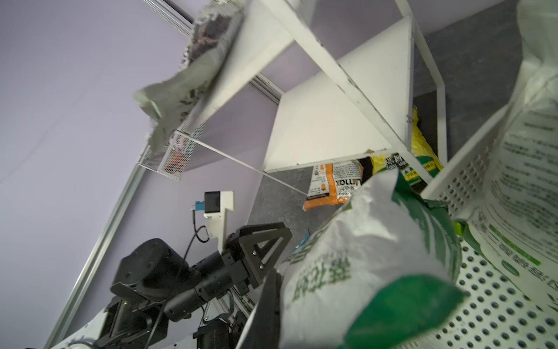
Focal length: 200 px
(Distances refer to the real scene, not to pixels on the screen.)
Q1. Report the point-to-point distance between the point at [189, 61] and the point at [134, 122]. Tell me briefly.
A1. My estimate is 52.4 cm.

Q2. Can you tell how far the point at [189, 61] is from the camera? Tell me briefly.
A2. It's roughly 21.9 cm from the lens.

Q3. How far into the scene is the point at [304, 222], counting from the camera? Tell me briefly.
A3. Depth: 51.7 cm.

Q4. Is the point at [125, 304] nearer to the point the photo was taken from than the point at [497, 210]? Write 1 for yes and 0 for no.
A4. 0

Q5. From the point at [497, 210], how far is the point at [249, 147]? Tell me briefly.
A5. Best guess: 71.7 cm.

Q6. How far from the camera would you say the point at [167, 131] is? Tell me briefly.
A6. About 24.0 cm.

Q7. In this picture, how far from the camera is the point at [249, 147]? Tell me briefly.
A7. Roughly 80.9 cm from the viewpoint.

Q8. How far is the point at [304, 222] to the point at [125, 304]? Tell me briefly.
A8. Roughly 37.4 cm in a straight line.

